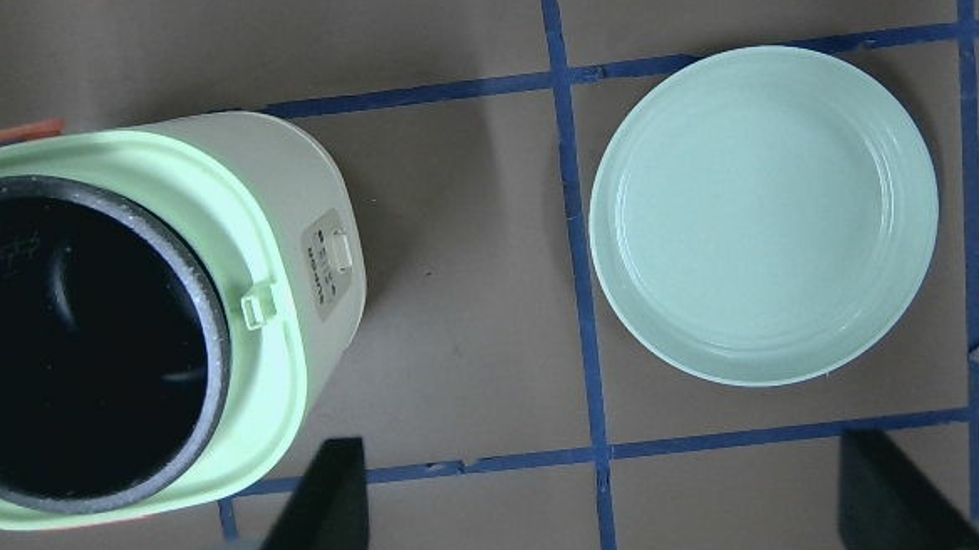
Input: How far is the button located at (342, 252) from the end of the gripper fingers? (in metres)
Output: 0.258 metres
